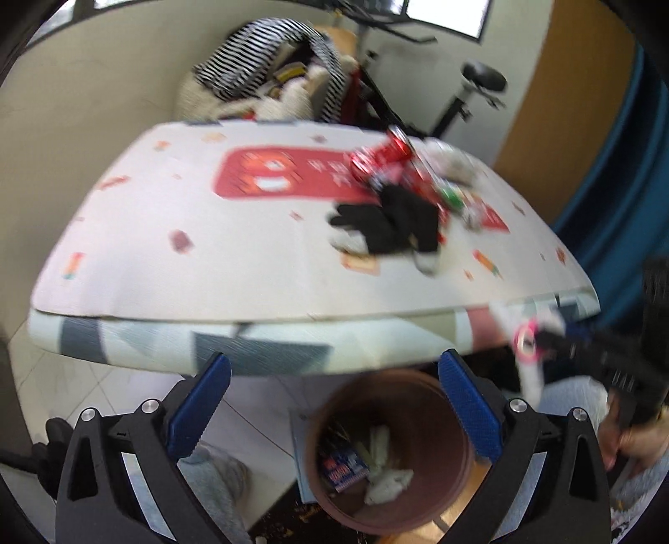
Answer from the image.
[INFO] estimated depth of the surface at <143, 327>: 185 mm
[INFO] more distant of the surface at <268, 306> / the surface at <360, 124>: The surface at <360, 124>
[INFO] camera-to-surface at <177, 250> distance: 243 mm
